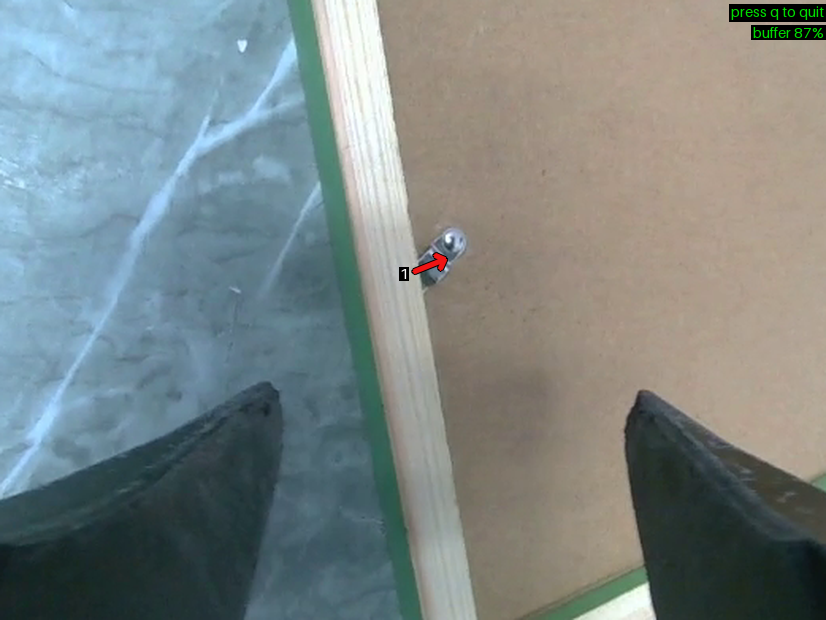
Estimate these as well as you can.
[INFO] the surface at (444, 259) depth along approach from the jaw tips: 0.043m
